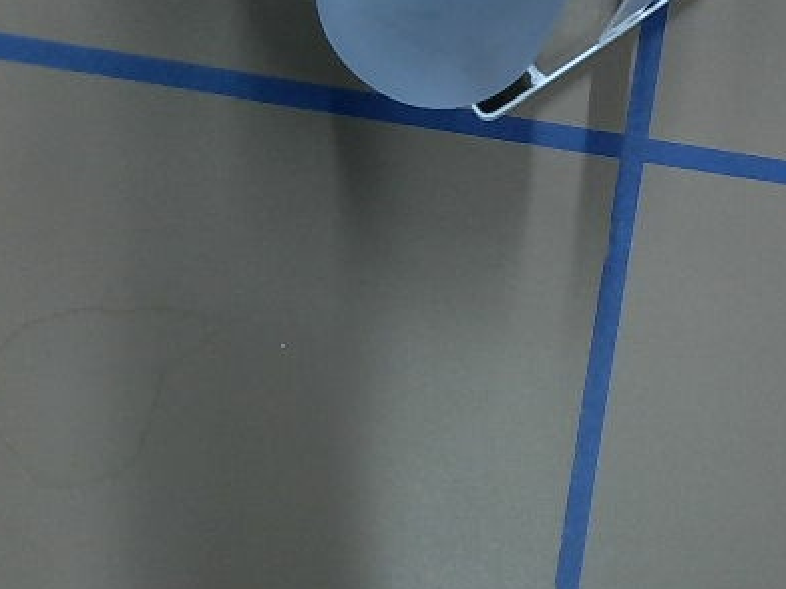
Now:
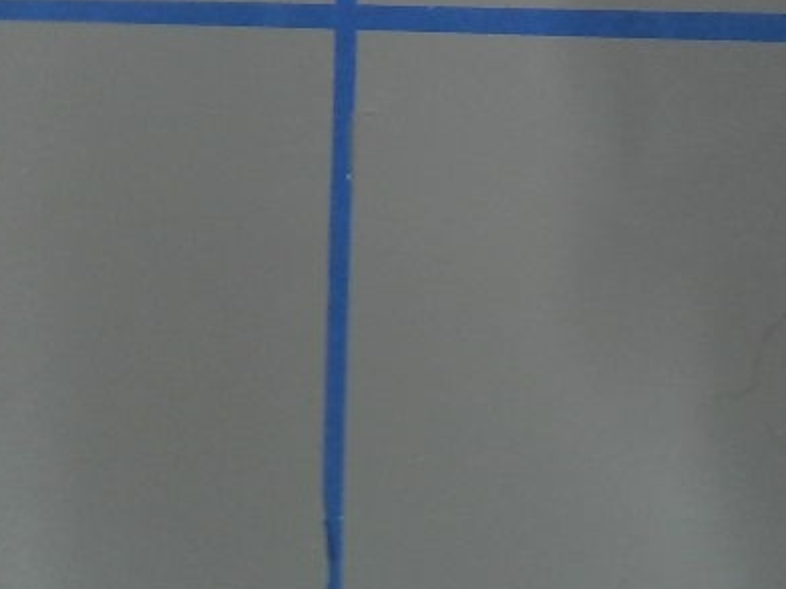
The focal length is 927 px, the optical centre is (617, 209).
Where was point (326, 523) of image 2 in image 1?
out of view
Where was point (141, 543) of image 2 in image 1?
out of view
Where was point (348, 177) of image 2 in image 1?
out of view
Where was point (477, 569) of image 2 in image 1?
out of view
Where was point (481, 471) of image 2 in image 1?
out of view
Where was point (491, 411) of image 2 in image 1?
out of view
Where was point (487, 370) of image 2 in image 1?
out of view
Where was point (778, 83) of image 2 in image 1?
[38, 102]
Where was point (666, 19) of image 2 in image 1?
out of view
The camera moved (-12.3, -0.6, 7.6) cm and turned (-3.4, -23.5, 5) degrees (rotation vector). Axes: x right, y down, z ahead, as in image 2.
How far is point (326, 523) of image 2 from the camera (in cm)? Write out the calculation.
In image 1: out of view, so can't triangulate
Depth: about 39.5 cm
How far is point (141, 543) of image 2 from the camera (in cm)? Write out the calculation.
In image 1: out of view, so can't triangulate
Depth: about 42.3 cm
